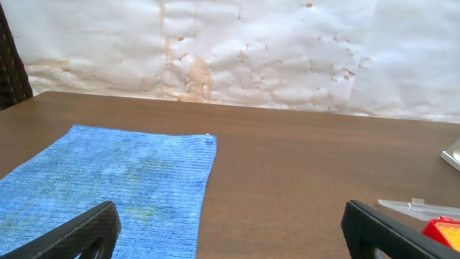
Exercise: find the lateral displacement from the fingertips to the cloth at column 141, row 170. (Unit: centimetres) left by 15.0
Robot, how far forward along the gripper's pointing direction is the cloth at column 141, row 170 from your fingertips? (Unit: centimetres) 22.6
